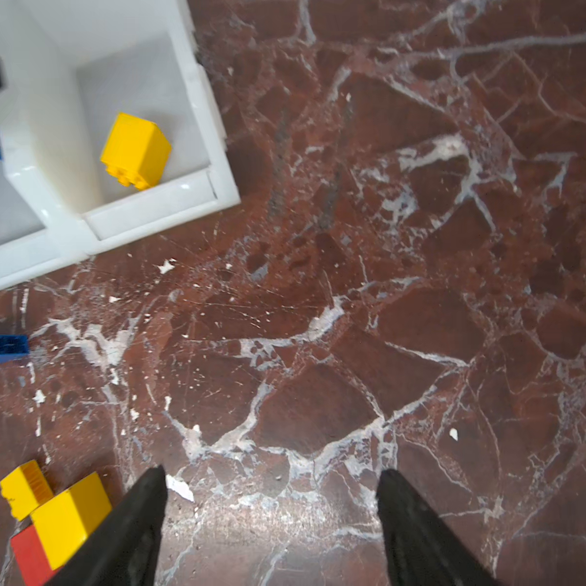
Which horizontal direction in the frame should the gripper slide to get away from the yellow lego at [137, 149]?
a. right
b. left
a
Which way — left or right — should the gripper slide to line up with the yellow brick at [66, 519]?
a. right
b. left
b
Is a 6 inches forward movement of the gripper going to undershoot the yellow brick at [66, 519] with the fingertips?
a. Yes
b. No
b
If the gripper were moved 4 inches forward, would its fingertips stop short of the yellow lego at [137, 149]?
a. No
b. Yes
b
